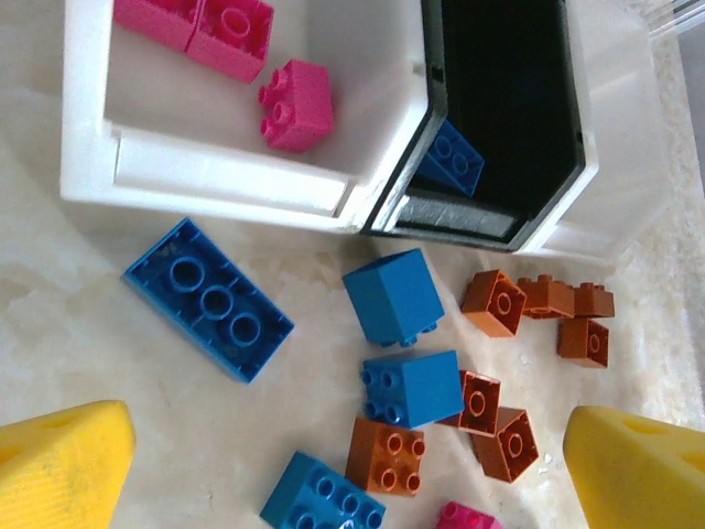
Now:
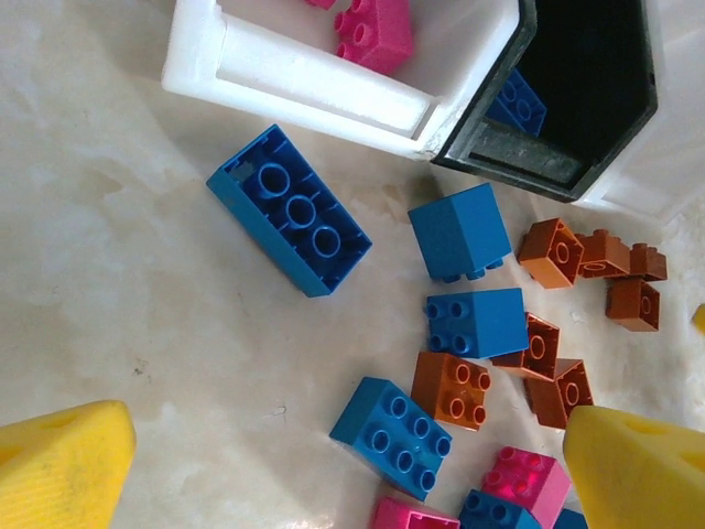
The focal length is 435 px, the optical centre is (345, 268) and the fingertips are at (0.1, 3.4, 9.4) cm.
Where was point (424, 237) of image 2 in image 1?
[358, 302]
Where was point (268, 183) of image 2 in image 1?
[181, 278]
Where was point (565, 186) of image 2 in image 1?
[502, 240]
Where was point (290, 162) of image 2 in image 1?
[205, 253]
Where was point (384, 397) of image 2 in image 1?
[312, 477]
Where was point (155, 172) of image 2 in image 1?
[66, 271]
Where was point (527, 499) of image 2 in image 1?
out of view
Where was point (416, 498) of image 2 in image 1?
out of view
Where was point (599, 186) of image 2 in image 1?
[538, 237]
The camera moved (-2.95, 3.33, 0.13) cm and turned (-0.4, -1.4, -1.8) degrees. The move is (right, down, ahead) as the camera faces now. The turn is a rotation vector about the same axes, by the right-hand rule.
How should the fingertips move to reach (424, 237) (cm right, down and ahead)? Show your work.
Same point in image 1: (358, 302)
Lens distortion: small
Without the rotation = (358, 302) rotated by (0.4, 1.4, 1.8) degrees = (368, 300)
Parallax in y = 300 − 237 = 63 px
Pixels from centre = 300 − 268 = 32 px
Depth = (focal length × move down − pixels from centre × move ahead) / parallax = (435 × 3.33 − 32 × 0.13) / 63 = (1448.55 − 4.16) / 63 = 1444.39 / 63 = 22.9 cm
Right of the camera = (x − centre x) × depth / focal length = (424 − 345) × 22.9 / 435 = 4.2 cm
Down from the camera = (y − centre y) × depth / focal length = (237 − 268) × 22.9 / 435 = -1.6 cm
Offset = (right, down, depth) − fingertips = (4.2, -1.6, 22.9) − (0.1, 3.4, 9.4) = (4.1, -5.0, 13.5) cm
Between the fingers? no
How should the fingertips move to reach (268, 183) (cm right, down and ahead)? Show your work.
Same point in image 1: (181, 278)
Lens distortion: small
Without the rotation = (181, 278) rotated by (0.4, 1.4, 1.8) degrees = (193, 270)
Parallax in y = 270 − 183 = 87 px
Pixels from centre = 270 − 268 = 2 px
Depth = (focal length × move down − pixels from centre × move ahead) / parallax = (435 × 3.33 − 2 × 0.13) / 87 = (1448.55 − 0.26) / 87 = 1448.29 / 87 = 16.6 cm
Right of the camera = (x − centre x) × depth / focal length = (268 − 345) × 16.6 / 435 = -2.9 cm
Down from the camera = (y − centre y) × depth / focal length = (183 − 268) × 16.6 / 435 = -3.2 cm
Offset = (right, down, depth) − fingertips = (-2.9, -3.2, 16.6) − (0.1, 3.4, 9.4) = (-3.0, -6.6, 7.2) cm
Between the fingers? no
